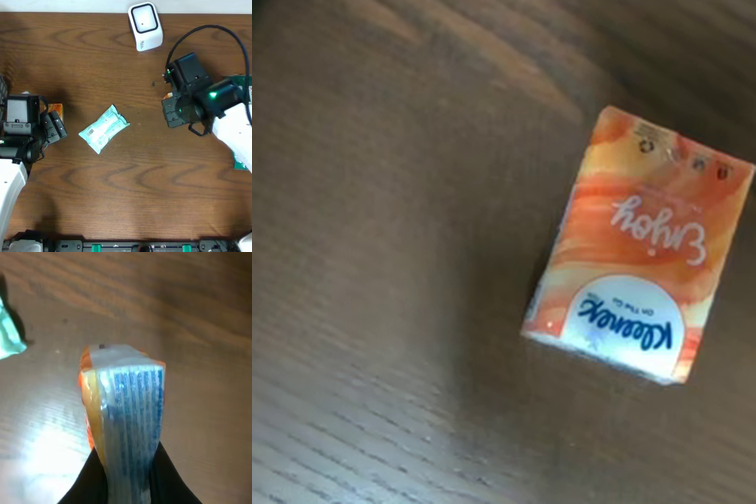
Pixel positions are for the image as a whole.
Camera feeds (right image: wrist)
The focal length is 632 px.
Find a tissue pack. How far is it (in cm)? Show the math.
Position in the image: (642, 246)
Endpoints: (602, 360), (683, 138)
Apparent span = √((683 - 602)² + (360 - 138)²) = 236 px
Physical span ≈ 7.4 cm
Depth = focal length · physical span / apparent span = 632 · 7.4 / 236 = 19.8 cm
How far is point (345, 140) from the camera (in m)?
0.21
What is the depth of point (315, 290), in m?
0.20
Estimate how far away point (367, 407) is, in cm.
20.6
